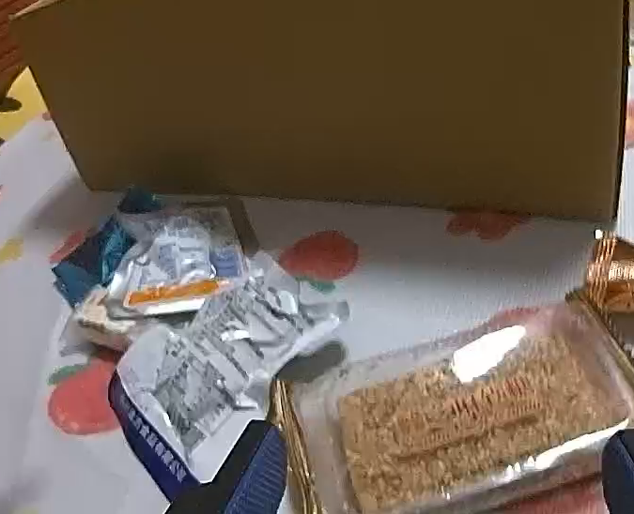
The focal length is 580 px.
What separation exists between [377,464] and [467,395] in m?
0.030

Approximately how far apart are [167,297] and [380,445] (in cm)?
11.5

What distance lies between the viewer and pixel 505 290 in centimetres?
19.6

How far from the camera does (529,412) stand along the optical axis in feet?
0.446

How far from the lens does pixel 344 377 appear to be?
164mm

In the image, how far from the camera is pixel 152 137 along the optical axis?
11.26 inches

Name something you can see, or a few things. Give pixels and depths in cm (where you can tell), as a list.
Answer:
- cardboard box (357, 65): 20.6 cm
- clear-wrapped cracker pack (474, 412)

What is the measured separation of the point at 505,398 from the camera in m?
0.142

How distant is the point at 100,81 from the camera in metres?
0.272

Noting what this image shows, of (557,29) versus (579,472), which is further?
(557,29)

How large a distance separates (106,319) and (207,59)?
0.371 feet

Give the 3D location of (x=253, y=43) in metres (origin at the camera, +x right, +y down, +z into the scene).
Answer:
(-0.028, -0.084, 0.219)

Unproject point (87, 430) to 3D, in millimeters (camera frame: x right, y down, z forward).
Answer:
(-89, 63, 200)

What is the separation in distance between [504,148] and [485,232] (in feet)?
0.117

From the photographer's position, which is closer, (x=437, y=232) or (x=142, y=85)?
(x=437, y=232)

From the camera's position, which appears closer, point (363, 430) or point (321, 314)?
point (363, 430)

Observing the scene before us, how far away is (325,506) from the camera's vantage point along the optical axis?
0.466 ft

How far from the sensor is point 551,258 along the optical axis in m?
0.202
